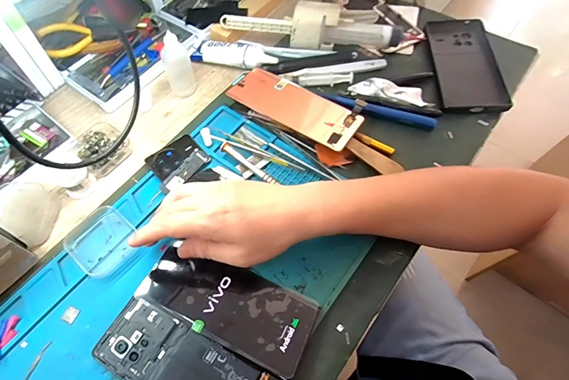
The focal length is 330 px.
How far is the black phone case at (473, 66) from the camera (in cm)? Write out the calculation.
Edges: (456, 19), (479, 113)
Actual span ≈ 12.7 cm
Apparent span = √((479 - 456)² + (113 - 19)²) = 97 px
Distance from the camera = focal length × actual span / apparent span = 330 × 12.7 / 97 = 43.2 cm
